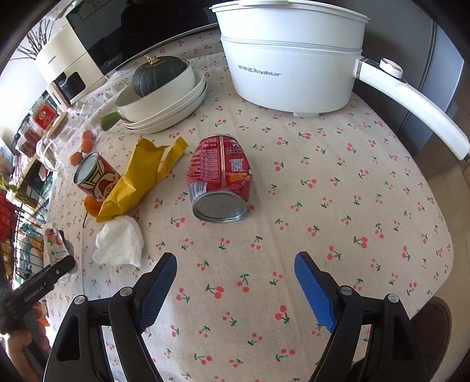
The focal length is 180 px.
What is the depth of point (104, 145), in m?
0.312
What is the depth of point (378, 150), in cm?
18.8
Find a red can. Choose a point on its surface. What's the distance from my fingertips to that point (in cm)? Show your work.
Where the fingertips would meet: pixel (237, 256), depth ≈ 12.9 cm
Red can: pixel (219, 174), depth ≈ 17.5 cm
Ahead = object depth − fingertip depth = 17.5 − 12.9 = 4.6 cm
Right of the fingertips ≈ -1.7 cm
Down from the fingertips ≈ -6.8 cm
Straight-line distance = √(ahead² + right² + down²) = √(4.6² + (-1.7)² + (-6.8)²) = 8.4 cm
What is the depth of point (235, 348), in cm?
12.8
